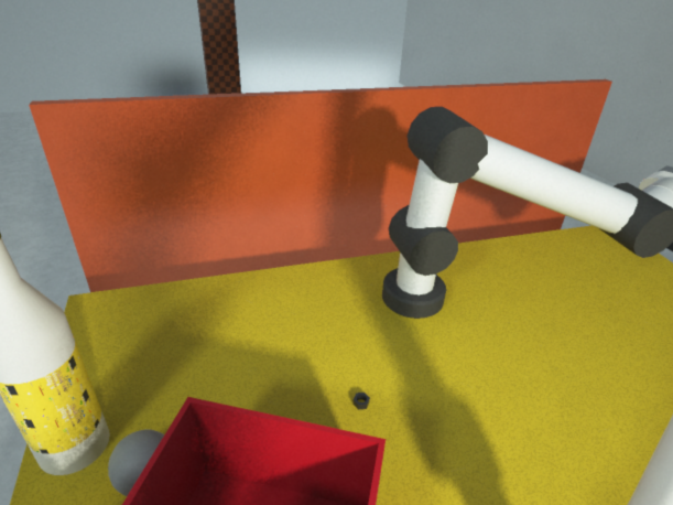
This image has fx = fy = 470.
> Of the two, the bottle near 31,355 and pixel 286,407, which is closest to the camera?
Measured from the camera, the closer of the bottle near 31,355 and pixel 286,407 is the bottle near 31,355.
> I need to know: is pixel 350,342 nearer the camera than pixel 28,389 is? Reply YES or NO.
NO
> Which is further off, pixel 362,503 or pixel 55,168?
Out of pixel 362,503 and pixel 55,168, the one further from the camera is pixel 55,168.
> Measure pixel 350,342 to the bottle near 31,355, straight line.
A string stretched from pixel 350,342 to the bottle near 31,355 would measure 41.1 centimetres.
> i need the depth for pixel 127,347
Pixel 127,347 is at a depth of 68.8 centimetres.
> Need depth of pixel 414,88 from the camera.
In this image, the depth of pixel 414,88 is roughly 91.0 centimetres.
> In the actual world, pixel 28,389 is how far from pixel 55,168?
The 3D distance between pixel 28,389 and pixel 55,168 comes to 48.7 centimetres.
